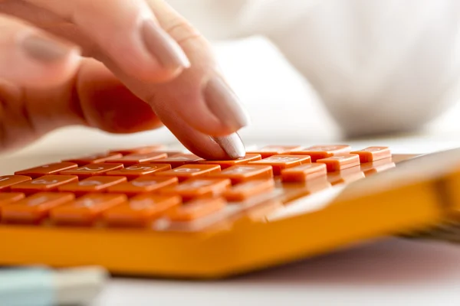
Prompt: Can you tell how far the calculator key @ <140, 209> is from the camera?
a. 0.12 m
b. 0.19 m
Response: b.

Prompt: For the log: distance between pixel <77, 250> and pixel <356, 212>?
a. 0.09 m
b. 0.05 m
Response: b.

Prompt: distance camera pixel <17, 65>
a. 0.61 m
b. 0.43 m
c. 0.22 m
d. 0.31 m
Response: c.

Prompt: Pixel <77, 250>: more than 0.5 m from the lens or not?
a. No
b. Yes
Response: a.

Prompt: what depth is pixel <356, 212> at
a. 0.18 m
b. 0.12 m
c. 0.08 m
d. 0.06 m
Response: a.

